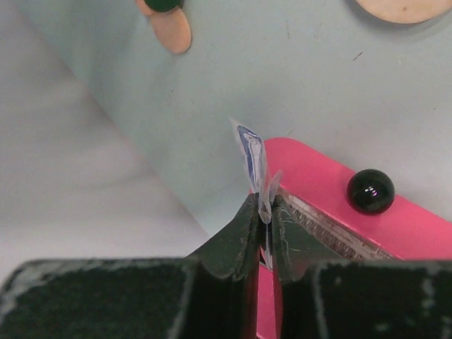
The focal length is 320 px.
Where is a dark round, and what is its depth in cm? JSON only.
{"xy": [369, 186], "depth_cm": 20.2}
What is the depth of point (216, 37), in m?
0.334
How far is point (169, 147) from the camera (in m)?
0.527
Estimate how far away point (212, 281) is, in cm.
4.2
